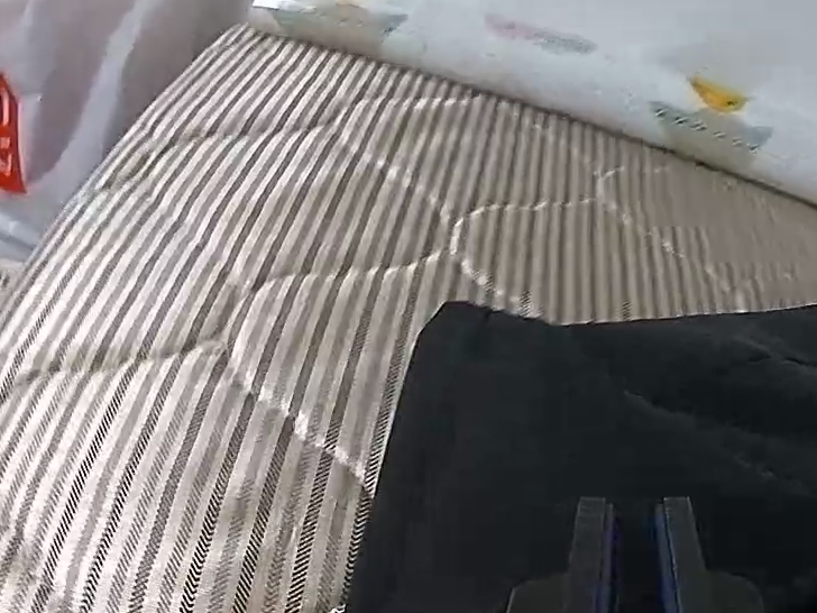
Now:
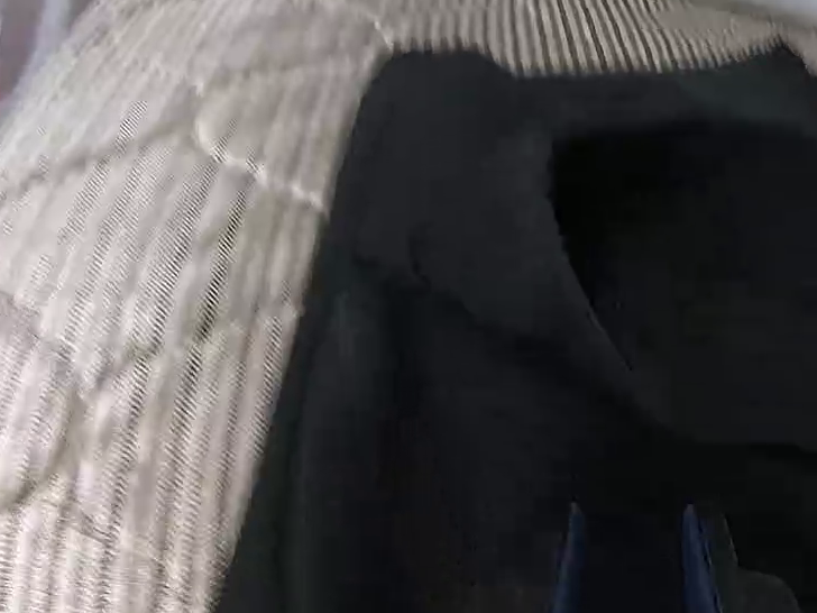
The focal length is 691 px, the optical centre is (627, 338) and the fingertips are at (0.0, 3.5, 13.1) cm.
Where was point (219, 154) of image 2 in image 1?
[254, 385]
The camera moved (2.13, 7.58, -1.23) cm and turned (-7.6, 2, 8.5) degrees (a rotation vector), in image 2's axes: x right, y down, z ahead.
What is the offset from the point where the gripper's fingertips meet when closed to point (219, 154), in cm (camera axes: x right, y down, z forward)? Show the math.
In image 1: (254, 385)
Lens distortion: too large to triangulate
Depth by eye ≈ 21.7 cm
Right of the camera ≈ -15.1 cm
Down from the camera ≈ -6.8 cm
Offset = (right, down, depth) − fingertips = (-15.1, -6.8, 21.7) − (0.0, 3.5, 13.1) = (-15.1, -10.3, 8.6) cm
Between the fingers? no
